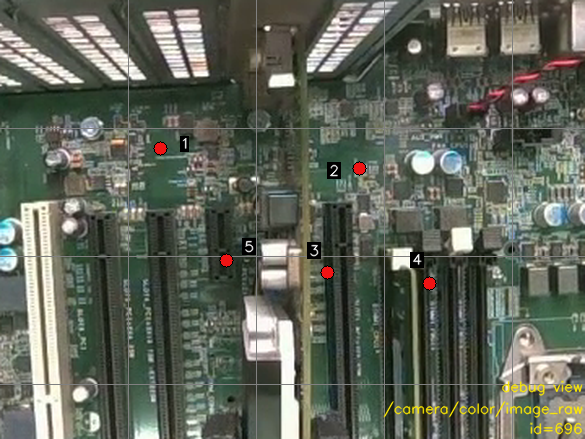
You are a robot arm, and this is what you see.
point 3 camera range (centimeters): 23
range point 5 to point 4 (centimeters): 7
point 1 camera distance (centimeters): 22
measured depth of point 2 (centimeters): 23
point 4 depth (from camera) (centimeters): 23
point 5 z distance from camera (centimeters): 22
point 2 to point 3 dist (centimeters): 4
